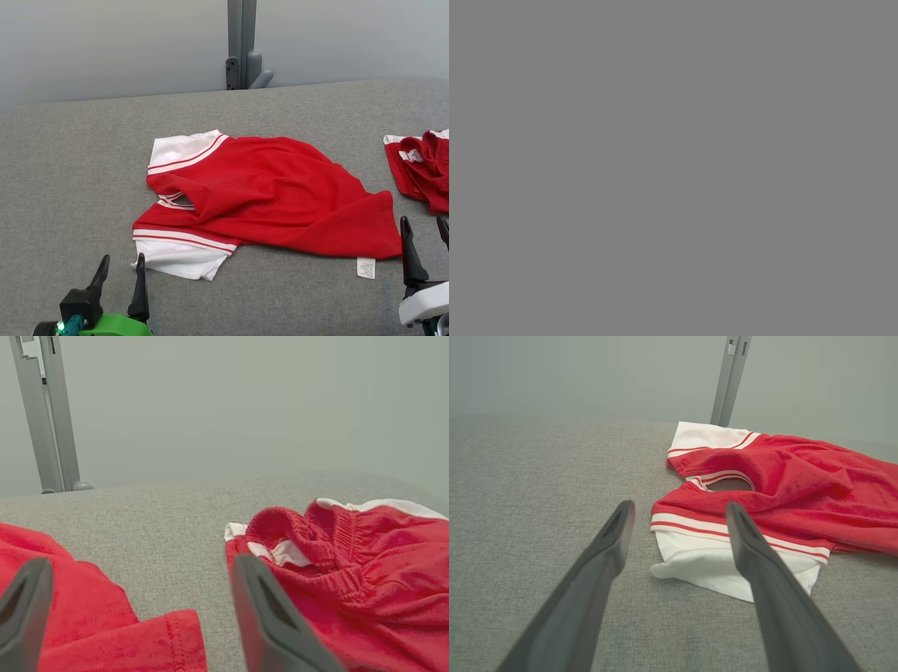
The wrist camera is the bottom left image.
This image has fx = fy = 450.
Operator: How far off is the spot at (327, 511) from whoever took this picture, in centimeters?
Robot: 36.2 cm
Operator: Tell me the distance between the camera and the spot at (227, 639). Answer in centimeters.
Robot: 28.0 cm
Operator: Length of the straight line joining the spot at (116, 644) and the spot at (227, 639), in centimeters?
Robot: 8.1 cm
Operator: Find the depth of the spot at (182, 561). Answer in centimeters.
Robot: 35.0 cm
